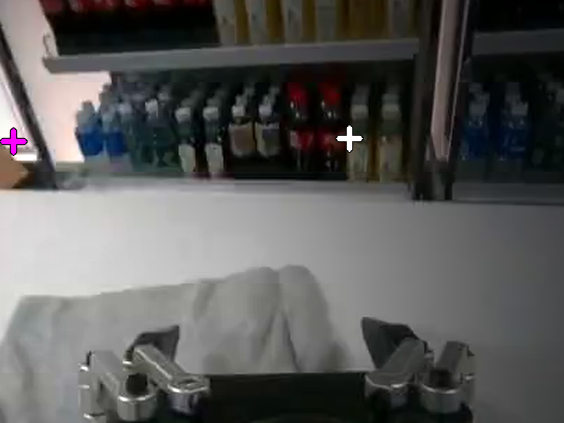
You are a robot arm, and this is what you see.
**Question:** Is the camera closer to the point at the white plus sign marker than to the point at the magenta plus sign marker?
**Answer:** yes

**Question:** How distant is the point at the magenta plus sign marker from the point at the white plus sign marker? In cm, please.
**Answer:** ~171.9 centimeters

